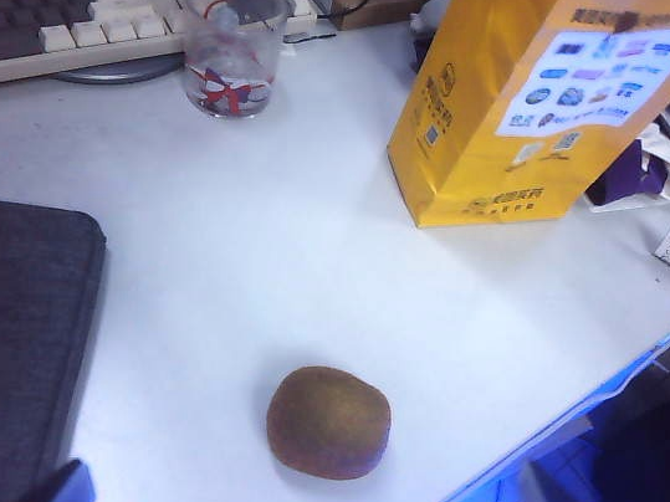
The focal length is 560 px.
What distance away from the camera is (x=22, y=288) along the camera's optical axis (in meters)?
0.337

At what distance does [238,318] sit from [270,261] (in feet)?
0.171

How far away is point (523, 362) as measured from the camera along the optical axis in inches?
16.42

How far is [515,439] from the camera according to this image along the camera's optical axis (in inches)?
14.99

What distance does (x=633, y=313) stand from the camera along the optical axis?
470 millimetres

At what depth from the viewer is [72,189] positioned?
0.409 m

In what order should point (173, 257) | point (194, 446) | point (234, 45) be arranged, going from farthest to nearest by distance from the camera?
point (234, 45) > point (173, 257) > point (194, 446)

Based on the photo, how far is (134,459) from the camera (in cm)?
32.1

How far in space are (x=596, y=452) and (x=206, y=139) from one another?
1127mm

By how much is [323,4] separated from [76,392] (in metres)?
0.448

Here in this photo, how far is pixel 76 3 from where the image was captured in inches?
17.85

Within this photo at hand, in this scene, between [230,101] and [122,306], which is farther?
[230,101]

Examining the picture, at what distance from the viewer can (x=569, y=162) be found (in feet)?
1.439

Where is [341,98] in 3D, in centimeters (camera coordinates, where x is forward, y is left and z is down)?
(53.5, -0.6, -14.5)

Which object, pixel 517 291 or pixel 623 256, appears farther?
pixel 623 256

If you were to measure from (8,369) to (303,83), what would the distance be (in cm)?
34.7

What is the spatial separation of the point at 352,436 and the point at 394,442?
0.065m

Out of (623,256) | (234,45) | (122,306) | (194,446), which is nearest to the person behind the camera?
(194,446)

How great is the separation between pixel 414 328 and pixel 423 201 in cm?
10.4

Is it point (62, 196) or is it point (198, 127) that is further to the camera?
point (198, 127)

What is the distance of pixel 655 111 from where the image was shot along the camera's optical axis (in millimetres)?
409

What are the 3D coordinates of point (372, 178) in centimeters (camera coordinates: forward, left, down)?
(48.7, -3.2, -6.3)

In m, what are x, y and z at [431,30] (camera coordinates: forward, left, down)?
(0.596, -0.103, -0.236)
